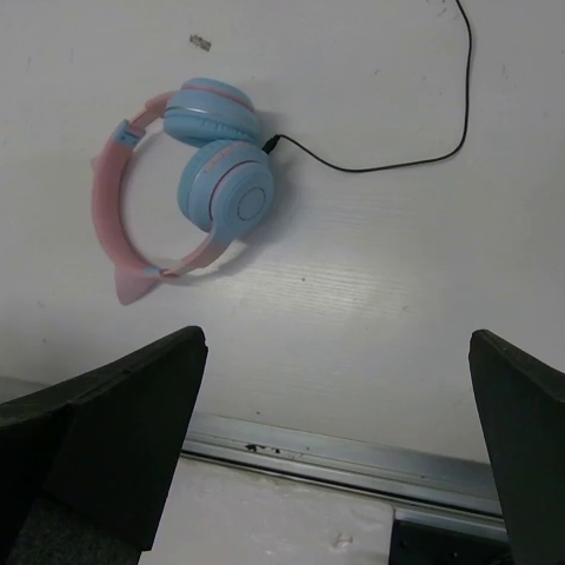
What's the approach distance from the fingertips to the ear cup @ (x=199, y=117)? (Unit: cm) about 27.7 cm
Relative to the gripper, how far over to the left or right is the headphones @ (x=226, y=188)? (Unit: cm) 10.1 cm to the left
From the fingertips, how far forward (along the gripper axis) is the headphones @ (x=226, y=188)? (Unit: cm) about 22.3 cm
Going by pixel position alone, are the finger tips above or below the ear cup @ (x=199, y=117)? below
